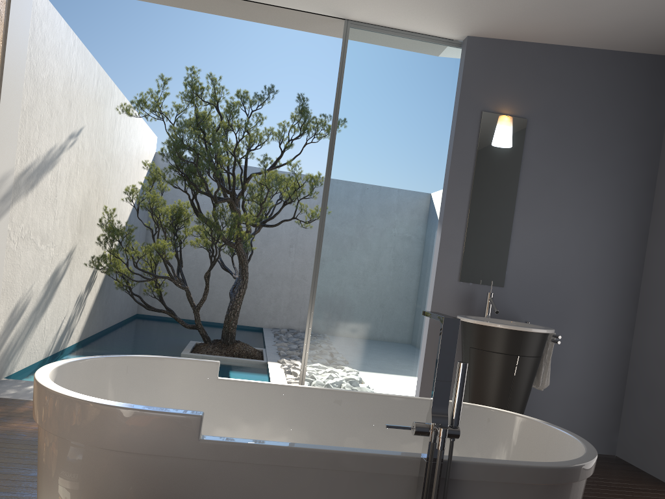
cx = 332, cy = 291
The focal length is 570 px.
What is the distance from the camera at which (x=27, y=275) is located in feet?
15.7

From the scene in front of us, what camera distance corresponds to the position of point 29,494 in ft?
8.54

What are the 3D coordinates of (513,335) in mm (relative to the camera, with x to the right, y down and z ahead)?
(1152, 283, 3659)

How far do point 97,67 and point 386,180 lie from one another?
362cm

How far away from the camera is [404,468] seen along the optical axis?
1.79m

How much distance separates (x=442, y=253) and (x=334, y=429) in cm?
206

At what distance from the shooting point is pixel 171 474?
5.64 ft

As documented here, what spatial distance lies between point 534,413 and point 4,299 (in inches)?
164

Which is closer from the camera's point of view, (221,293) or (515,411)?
(515,411)

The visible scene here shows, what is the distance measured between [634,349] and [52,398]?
166 inches

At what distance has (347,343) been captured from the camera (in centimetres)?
433

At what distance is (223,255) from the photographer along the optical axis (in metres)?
9.93

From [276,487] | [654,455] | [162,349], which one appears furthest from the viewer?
[162,349]

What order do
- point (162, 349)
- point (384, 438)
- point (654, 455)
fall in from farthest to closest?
point (162, 349) > point (654, 455) > point (384, 438)

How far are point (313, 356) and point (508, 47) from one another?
271cm

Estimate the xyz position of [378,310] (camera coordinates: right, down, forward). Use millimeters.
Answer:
(352, 144, 4350)

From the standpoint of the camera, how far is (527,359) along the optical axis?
3.71 meters

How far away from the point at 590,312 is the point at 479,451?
2.31m

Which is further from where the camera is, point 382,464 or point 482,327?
point 482,327

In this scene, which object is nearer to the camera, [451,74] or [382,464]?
[382,464]

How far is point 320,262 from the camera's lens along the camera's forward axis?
427 cm

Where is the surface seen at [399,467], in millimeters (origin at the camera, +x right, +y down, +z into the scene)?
(209, 548, 1787)

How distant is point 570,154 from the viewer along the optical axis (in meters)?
4.37
